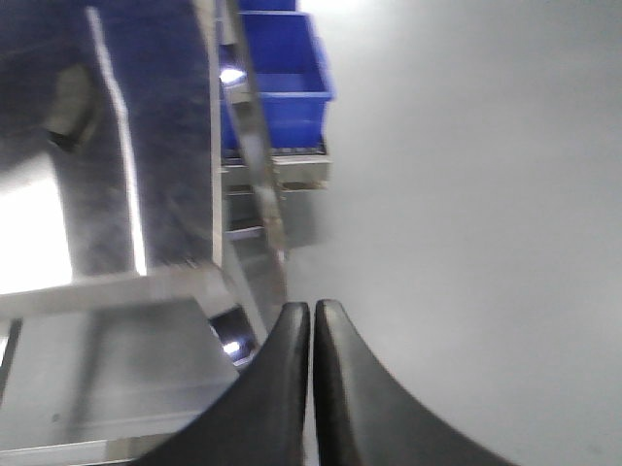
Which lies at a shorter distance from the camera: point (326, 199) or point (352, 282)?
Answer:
point (352, 282)
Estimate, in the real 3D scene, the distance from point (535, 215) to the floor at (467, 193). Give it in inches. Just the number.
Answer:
7.4
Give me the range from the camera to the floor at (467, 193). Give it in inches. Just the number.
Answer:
52.8
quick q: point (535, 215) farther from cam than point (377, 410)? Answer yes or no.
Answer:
Yes.
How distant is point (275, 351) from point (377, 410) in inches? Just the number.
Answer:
1.0
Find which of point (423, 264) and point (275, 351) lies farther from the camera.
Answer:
point (423, 264)
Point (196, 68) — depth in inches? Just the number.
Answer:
21.3
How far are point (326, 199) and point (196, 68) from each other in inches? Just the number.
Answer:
38.8
